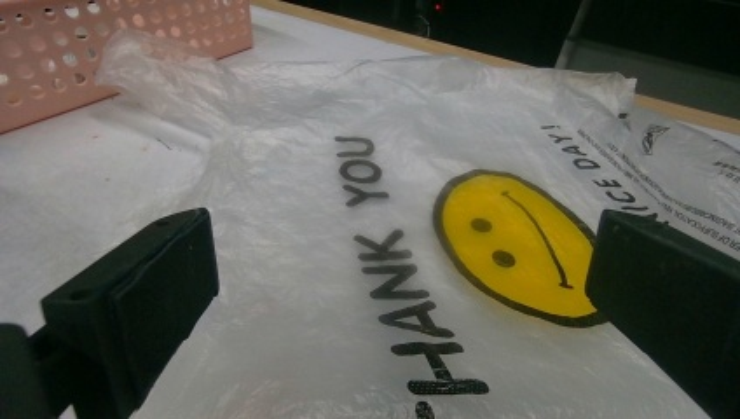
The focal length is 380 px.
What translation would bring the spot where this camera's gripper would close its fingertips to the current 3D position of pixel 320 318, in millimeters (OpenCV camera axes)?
(-30, 42, 55)

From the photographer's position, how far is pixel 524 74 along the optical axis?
33.5 cm

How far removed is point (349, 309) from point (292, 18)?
0.466 metres

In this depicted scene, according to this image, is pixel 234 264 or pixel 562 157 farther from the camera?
pixel 562 157

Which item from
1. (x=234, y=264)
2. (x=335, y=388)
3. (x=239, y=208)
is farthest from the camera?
(x=239, y=208)

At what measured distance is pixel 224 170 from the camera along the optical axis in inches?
9.58

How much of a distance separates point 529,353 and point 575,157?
163 millimetres

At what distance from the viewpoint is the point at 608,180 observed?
24.4cm

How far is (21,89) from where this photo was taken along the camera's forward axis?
0.886 feet

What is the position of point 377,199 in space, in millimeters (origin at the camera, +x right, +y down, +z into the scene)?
(5, -6, 227)

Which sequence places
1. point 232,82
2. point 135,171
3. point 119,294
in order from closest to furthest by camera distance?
point 119,294 < point 135,171 < point 232,82

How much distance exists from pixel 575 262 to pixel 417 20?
1900 millimetres

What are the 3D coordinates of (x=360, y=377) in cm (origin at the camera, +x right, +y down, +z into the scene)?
(-0.4, 6.6, 14.9)

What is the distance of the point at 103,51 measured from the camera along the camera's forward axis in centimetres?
27.8

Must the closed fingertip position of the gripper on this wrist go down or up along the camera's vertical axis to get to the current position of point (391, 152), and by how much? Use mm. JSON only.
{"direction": "up", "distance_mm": 46}

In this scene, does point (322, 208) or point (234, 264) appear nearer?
point (234, 264)

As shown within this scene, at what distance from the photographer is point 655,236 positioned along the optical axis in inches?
2.86

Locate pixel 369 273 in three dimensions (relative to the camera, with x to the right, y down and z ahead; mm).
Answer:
(0, 31, 185)

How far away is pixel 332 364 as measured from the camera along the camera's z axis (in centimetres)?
15.3

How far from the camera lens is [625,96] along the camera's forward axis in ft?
1.006

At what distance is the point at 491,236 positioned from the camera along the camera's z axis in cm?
20.7

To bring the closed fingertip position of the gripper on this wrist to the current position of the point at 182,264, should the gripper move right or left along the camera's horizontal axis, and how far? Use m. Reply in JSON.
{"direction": "left", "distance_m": 0.045}

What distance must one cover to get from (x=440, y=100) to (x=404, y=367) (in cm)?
23.3

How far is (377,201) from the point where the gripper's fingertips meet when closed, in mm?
113

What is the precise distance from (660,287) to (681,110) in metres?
0.410

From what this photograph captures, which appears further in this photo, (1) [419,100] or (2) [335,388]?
(1) [419,100]

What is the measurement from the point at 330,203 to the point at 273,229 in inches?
1.46
